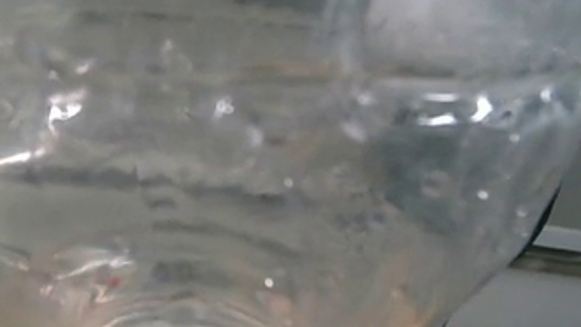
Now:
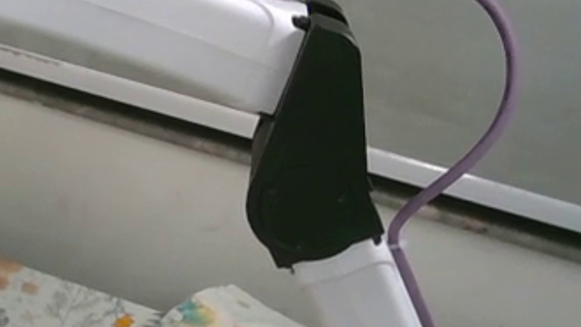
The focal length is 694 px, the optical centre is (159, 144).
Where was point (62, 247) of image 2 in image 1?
out of view
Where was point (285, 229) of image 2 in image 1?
moved
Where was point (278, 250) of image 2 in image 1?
moved
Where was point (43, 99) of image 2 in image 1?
out of view
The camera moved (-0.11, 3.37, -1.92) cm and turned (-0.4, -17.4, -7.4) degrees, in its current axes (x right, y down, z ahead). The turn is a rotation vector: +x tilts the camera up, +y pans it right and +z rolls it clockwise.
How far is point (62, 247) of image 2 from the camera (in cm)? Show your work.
In image 1: out of view, so can't triangulate
Depth by eye: about 93.7 cm
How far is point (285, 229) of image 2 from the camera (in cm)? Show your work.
In image 1: it moved, so can't triangulate
Depth by eye: about 36.0 cm
